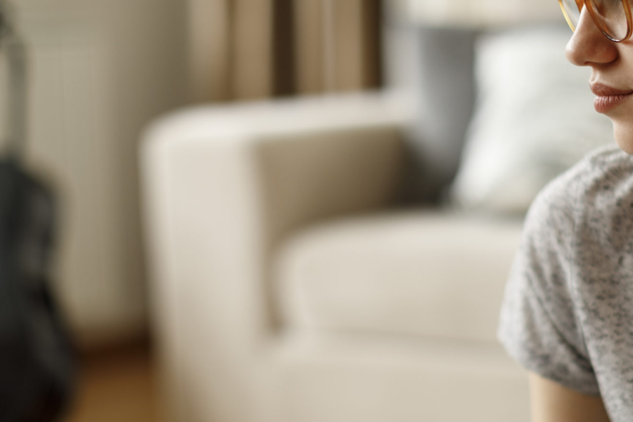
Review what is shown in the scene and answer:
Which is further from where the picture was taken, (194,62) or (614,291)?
(194,62)

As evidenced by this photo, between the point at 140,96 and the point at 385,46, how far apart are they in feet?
2.23

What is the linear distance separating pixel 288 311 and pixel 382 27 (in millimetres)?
1303

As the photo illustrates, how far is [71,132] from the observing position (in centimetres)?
294

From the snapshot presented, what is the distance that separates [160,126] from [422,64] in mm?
592

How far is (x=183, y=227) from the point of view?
2.13m

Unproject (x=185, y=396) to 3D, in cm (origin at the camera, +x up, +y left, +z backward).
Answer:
(-35, 25, -217)

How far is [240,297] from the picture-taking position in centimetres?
205

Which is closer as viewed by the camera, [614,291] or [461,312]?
[614,291]

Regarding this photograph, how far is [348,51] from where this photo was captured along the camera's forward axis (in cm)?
305

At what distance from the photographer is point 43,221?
84.5 inches

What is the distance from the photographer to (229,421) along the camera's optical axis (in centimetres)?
209

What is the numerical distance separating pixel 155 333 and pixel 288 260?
0.72 meters

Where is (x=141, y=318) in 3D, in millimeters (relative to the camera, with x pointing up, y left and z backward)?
(-299, 483, -3176)

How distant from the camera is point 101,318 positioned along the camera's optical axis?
3.05 metres

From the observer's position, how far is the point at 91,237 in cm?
300

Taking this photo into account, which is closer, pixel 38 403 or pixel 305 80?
pixel 38 403

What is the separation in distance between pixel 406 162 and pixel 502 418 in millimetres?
737

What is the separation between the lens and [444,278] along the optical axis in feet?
5.99

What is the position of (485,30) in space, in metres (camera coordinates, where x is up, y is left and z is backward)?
(0.36, -0.34, -2.24)

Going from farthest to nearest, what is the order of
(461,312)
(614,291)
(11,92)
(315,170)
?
1. (11,92)
2. (315,170)
3. (461,312)
4. (614,291)

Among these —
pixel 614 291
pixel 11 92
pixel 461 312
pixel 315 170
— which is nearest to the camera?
pixel 614 291

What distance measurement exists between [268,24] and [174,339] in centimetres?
110
